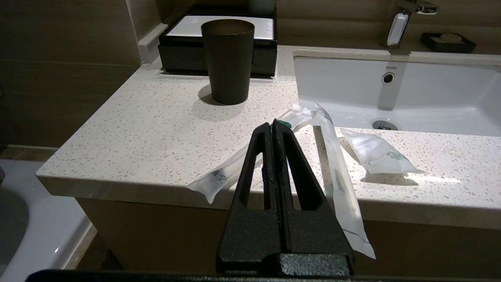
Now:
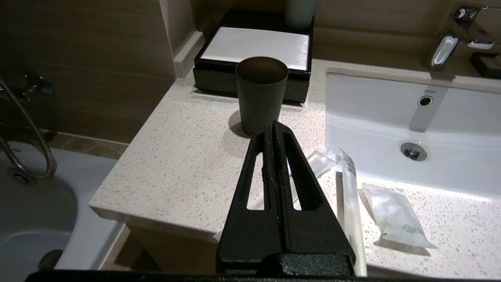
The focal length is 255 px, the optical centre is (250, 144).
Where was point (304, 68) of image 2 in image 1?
[271, 38]
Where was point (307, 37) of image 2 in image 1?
[271, 20]
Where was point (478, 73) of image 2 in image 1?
[430, 49]
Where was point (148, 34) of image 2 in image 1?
[109, 15]
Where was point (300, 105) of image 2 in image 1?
[270, 77]
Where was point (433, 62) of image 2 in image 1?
[389, 40]
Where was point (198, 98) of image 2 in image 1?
[165, 78]
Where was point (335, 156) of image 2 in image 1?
[310, 112]
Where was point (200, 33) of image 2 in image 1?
[165, 25]
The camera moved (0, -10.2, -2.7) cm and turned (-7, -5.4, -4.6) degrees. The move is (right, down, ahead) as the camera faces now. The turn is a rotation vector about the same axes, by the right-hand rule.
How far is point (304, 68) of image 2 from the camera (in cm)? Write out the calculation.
Same point in image 1: (271, 38)
Lens distortion: small
With the camera's turn undone = (271, 38) rotated by (7, 5.4, 4.6) degrees = (308, 1)
Parallax in y = 1 − 68 = -67 px
Pixels from centre = 1 − 144 = -143 px
Depth = (focal length × move down − pixels from centre × move ahead) ÷ parallax = (255 × (-10.2) − (-143) × (-2.7)) ÷ (-67) = (-2601 − 386.1) ÷ (-67) = -2987.1 ÷ (-67) = 44.6 cm
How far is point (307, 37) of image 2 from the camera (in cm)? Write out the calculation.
Same point in image 1: (271, 20)
Lens distortion: small
With the camera's turn undone = (271, 20) rotated by (7, 5.4, 4.6) degrees = (310, -20)
Parallax in y = -20 − 37 = -57 px
Pixels from centre = -20 − 144 = -164 px
Depth = (focal length × move down − pixels from centre × move ahead) ÷ parallax = (255 × (-10.2) − (-164) × (-2.7)) ÷ (-57) = (-2601 − 442.8) ÷ (-57) = -3043.8 ÷ (-57) = 53.4 cm
